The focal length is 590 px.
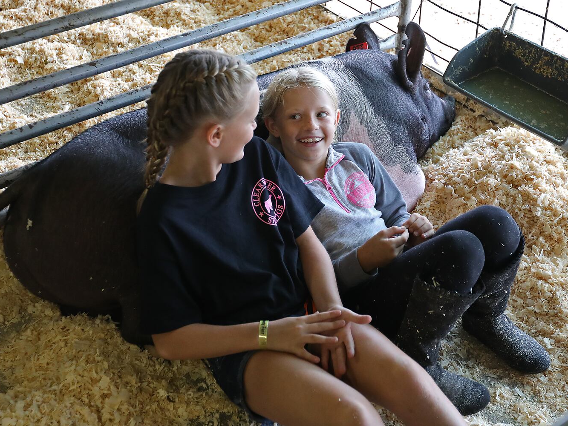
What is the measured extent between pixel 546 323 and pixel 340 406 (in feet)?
3.14

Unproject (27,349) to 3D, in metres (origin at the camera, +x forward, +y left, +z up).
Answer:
(1.72, 0.75, -0.40)

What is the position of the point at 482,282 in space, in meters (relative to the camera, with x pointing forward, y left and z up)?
(1.48, -0.50, -0.18)

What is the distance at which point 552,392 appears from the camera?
5.38 feet

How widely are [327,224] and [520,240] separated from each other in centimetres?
51

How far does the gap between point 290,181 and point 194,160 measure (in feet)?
0.96

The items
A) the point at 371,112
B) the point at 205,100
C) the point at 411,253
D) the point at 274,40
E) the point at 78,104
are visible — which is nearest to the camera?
the point at 205,100

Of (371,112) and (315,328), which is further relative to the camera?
(371,112)

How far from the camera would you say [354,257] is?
5.02 feet

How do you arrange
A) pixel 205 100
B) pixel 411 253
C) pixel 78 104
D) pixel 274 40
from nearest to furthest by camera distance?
pixel 205 100, pixel 411 253, pixel 78 104, pixel 274 40

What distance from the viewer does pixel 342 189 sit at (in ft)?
5.52

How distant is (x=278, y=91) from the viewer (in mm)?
1693

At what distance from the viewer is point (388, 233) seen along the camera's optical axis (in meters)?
1.49

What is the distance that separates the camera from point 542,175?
2097 millimetres

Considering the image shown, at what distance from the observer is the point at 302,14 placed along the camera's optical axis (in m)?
3.53

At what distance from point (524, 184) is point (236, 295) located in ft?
4.10

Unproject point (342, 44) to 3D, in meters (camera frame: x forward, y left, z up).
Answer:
(3.27, -0.33, 0.94)

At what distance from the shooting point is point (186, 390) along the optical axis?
162 centimetres

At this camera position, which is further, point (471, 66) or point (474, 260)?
point (471, 66)

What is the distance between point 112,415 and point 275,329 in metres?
0.55

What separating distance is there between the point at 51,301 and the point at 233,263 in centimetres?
77

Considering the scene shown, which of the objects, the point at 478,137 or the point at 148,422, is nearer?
the point at 148,422

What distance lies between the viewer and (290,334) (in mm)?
1282
